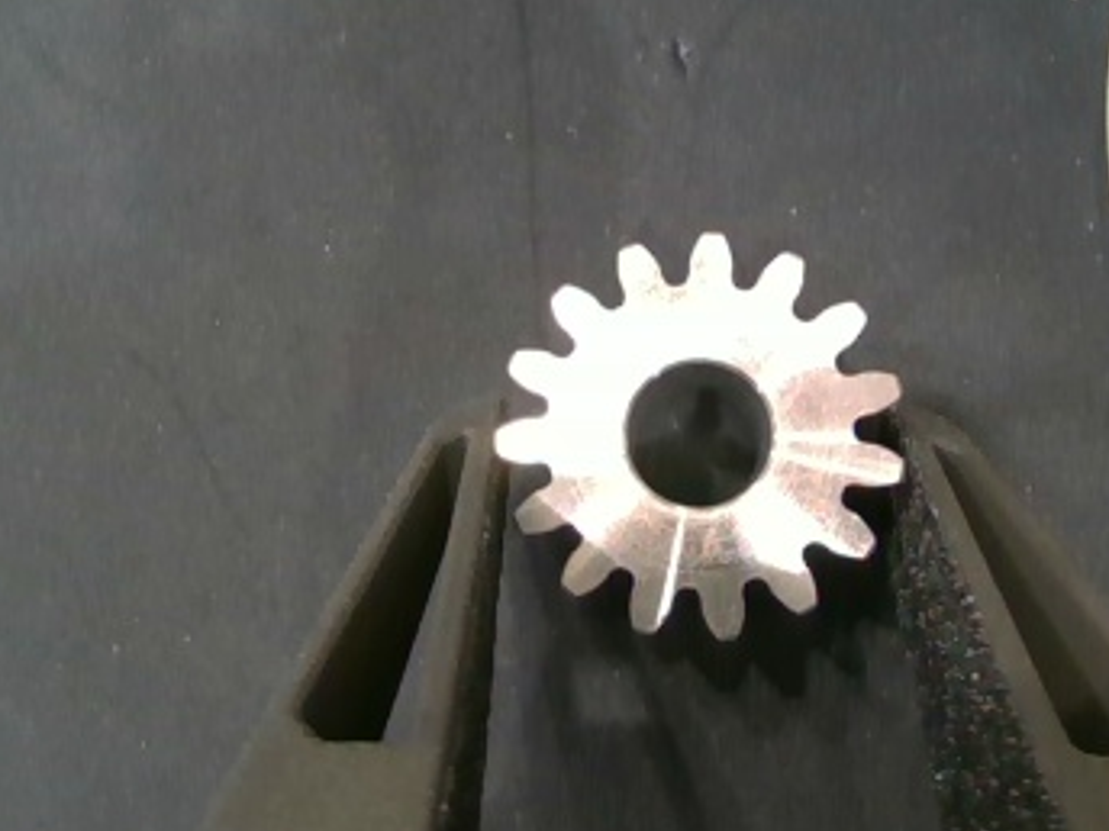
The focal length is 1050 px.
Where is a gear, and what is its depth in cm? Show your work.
Location: (701, 365)
Endpoints: (620, 276), (784, 604)
Apparent span = √((784 - 620)² + (604 - 276)²) = 367 px
Actual span ≈ 4.0 cm
Depth = focal length × actual span / apparent span = 1050 × 4.0 / 367 = 11.4 cm
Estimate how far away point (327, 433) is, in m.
0.137
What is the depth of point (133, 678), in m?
0.138
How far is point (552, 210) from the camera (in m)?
0.136
